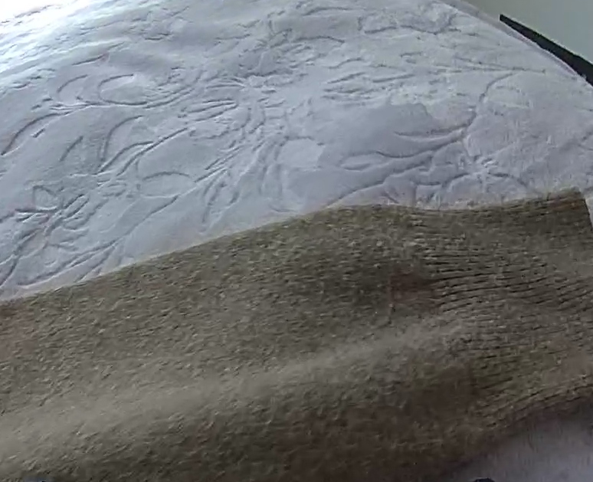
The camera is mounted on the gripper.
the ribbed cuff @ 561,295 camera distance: 14 cm
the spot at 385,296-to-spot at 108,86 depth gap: 16 cm
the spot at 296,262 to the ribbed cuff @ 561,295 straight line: 9 cm
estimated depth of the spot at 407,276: 15 cm
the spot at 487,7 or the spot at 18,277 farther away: the spot at 487,7
